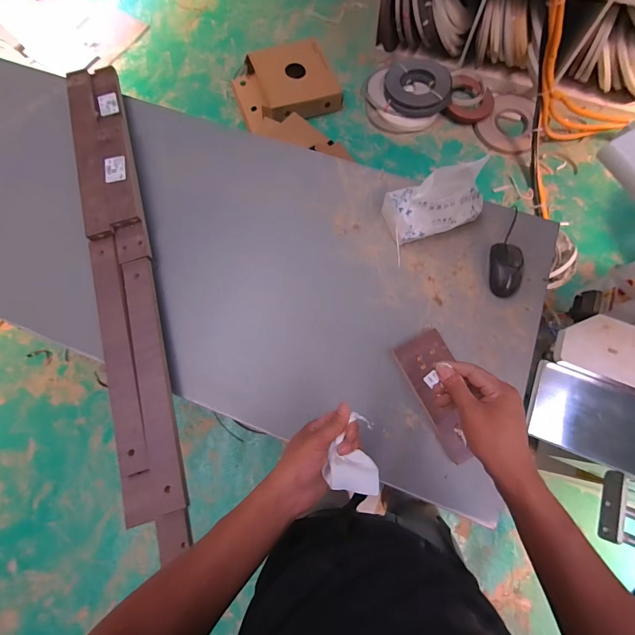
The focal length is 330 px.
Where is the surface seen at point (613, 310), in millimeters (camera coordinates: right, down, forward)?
(1004, -23, 1120)

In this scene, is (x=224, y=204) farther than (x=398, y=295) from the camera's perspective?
Yes

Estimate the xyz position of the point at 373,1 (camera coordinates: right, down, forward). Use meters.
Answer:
(0.355, -2.007, 2.091)

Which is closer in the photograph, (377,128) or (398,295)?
(398,295)

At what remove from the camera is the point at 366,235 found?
68.0 cm

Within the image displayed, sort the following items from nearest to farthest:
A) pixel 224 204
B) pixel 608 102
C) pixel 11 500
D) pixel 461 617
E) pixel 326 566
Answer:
1. pixel 461 617
2. pixel 326 566
3. pixel 224 204
4. pixel 11 500
5. pixel 608 102

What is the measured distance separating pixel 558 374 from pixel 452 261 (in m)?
0.278

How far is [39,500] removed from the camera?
142.6 cm

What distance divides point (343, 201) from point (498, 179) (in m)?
1.429

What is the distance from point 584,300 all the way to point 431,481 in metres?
1.117

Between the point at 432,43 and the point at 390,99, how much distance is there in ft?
1.186

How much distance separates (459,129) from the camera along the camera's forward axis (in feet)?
5.959

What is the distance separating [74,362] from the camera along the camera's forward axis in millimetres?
1514

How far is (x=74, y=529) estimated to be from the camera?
4.413ft

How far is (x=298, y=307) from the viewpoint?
656mm

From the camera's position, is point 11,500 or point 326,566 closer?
point 326,566

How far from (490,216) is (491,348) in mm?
278

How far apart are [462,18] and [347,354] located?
205.2 centimetres

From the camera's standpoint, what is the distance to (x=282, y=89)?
1.749 m

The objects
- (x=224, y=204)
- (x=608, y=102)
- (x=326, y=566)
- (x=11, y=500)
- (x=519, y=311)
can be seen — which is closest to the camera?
(x=326, y=566)

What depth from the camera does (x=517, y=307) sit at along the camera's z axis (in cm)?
62.4

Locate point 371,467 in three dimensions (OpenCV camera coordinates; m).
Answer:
(0.072, 0.202, 0.442)

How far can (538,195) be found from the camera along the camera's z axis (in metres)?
1.684
